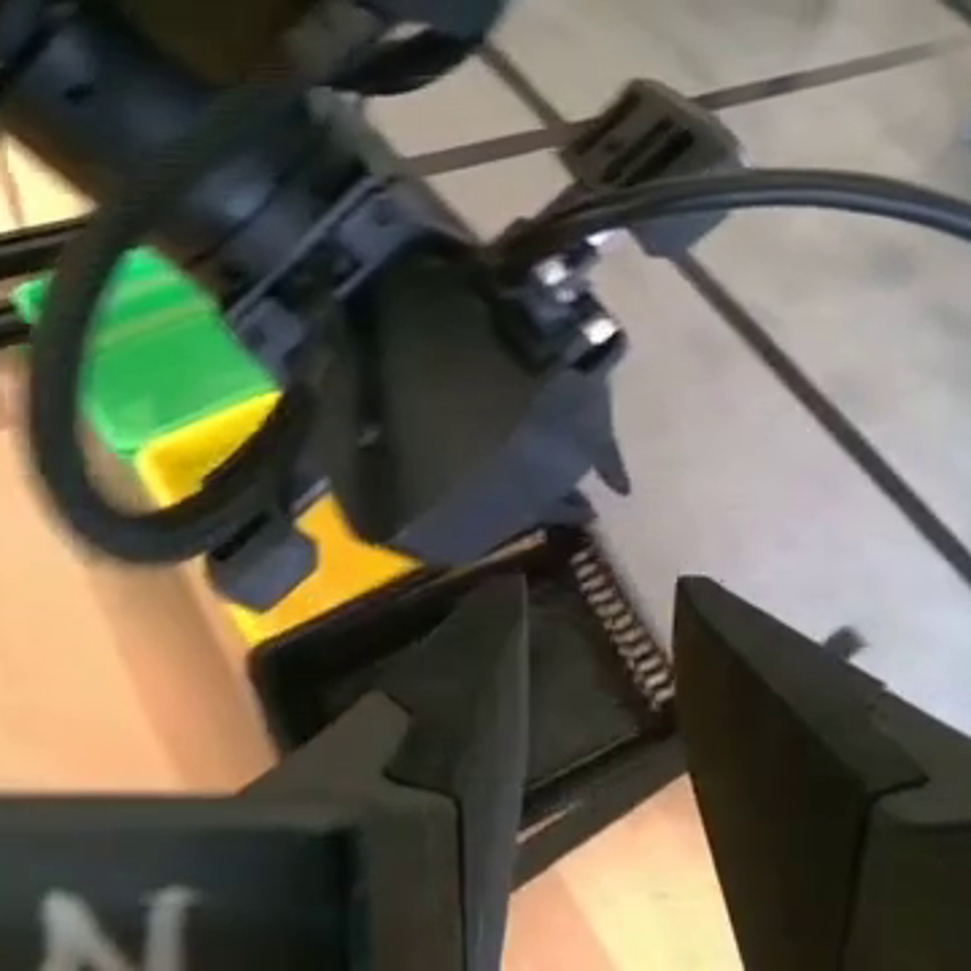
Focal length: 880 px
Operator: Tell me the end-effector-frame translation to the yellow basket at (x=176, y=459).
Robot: In the end effector's own frame, reaching the yellow basket at (x=176, y=459) takes a move of 16.4 cm to the left, 8.2 cm down and 29.5 cm forward.
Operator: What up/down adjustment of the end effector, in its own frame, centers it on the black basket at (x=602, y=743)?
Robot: For the arm to point straight at the black basket at (x=602, y=743), its up/down shift in the gripper's frame is 20.9 cm down.
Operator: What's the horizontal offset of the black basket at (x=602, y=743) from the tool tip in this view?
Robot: Just about 3.8 cm to the right.
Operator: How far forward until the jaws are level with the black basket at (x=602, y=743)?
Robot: The black basket at (x=602, y=743) is 25.0 cm ahead.
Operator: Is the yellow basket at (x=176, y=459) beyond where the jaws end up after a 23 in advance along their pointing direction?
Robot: No.
